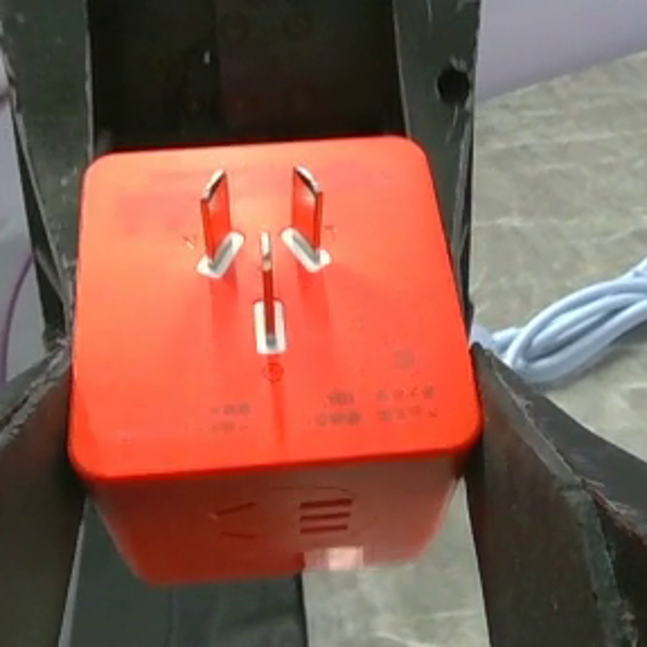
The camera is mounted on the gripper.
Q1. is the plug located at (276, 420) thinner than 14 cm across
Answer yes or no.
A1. Yes.

